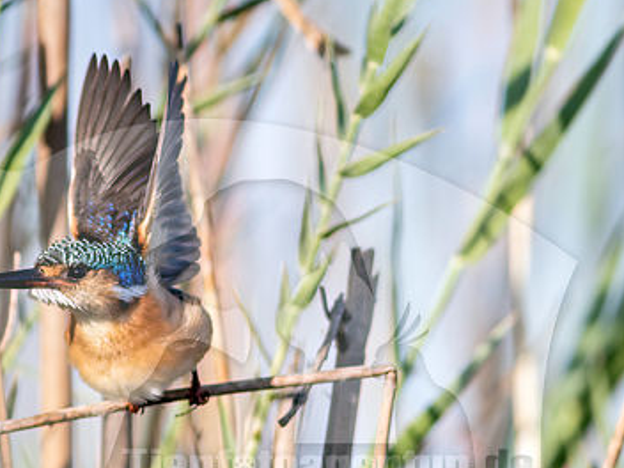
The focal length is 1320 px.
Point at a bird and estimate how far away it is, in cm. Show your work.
Pixel: (123, 247)
Edges: (116, 62), (130, 410)
Span in the image = √((130 - 116)² + (410 - 62)²) = 348 px
True span ≈ 10.0 cm
Depth = focal length × true span / span in the image = 1320 × 10.0 / 348 = 37.9 cm
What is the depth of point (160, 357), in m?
0.38
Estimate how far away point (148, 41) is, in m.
0.43
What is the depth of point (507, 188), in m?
0.43
